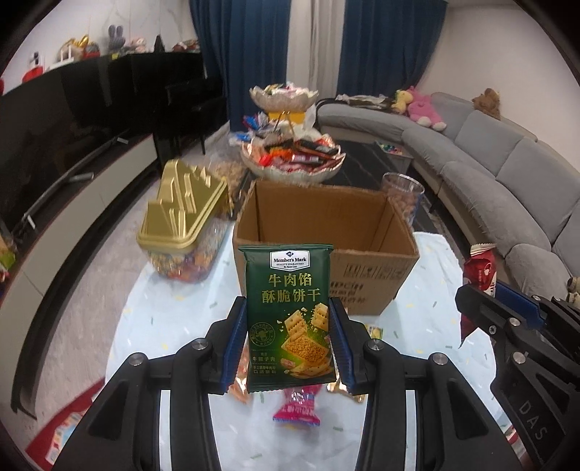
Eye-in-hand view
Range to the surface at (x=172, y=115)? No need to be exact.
144 centimeters.
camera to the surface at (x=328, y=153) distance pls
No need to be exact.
54 centimeters.
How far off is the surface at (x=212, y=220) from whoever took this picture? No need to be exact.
40 centimeters.
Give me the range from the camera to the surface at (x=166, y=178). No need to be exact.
32 centimeters.
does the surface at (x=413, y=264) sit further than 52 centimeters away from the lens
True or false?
False.
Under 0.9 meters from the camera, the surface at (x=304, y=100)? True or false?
True.
